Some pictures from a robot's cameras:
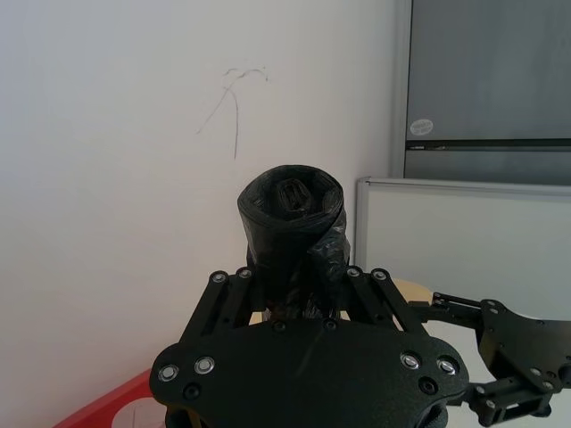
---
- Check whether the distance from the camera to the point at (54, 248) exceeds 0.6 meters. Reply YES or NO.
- NO
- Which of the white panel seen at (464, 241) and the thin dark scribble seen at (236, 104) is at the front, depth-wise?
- The thin dark scribble
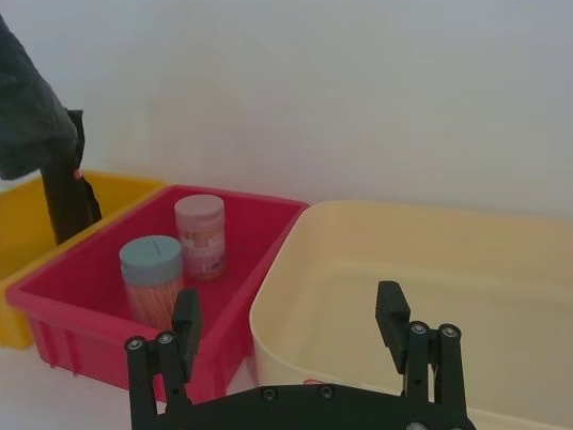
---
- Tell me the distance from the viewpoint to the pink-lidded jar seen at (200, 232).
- Approximately 0.403 meters
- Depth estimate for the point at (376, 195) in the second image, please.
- Approximately 0.481 meters
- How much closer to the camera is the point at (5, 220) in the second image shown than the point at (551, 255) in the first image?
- 0.315 meters
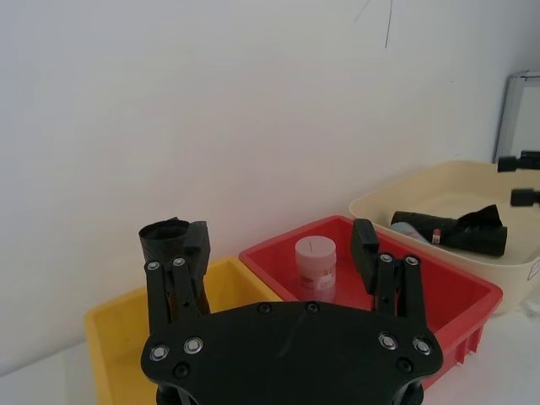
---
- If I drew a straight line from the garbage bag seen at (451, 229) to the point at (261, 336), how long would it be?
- Approximately 0.513 meters
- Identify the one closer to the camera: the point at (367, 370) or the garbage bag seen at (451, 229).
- The point at (367, 370)
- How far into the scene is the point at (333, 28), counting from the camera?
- Approximately 0.463 meters
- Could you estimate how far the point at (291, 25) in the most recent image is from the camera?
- Approximately 0.424 meters
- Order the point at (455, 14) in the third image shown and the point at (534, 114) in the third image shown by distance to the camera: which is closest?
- The point at (455, 14) in the third image shown
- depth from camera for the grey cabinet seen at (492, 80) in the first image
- Approximately 1.080 meters
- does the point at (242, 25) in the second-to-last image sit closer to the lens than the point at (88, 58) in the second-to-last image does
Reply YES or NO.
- YES
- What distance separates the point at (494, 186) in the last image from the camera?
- Approximately 0.671 meters
